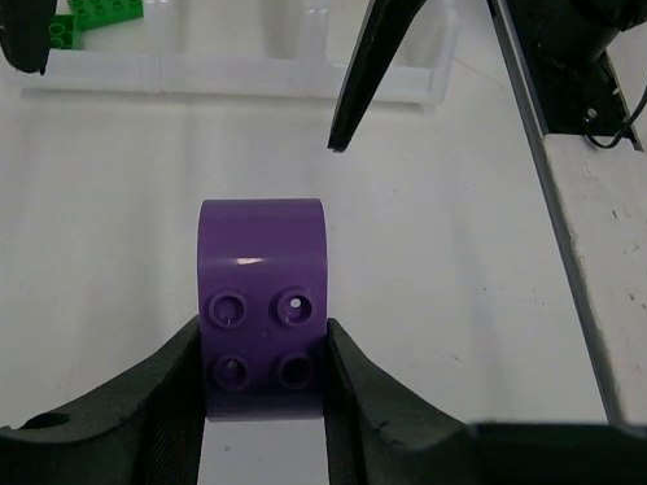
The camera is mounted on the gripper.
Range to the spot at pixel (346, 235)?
about 0.409 meters
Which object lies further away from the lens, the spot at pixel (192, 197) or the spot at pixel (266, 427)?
the spot at pixel (192, 197)
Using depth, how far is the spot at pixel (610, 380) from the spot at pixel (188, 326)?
about 0.374 meters
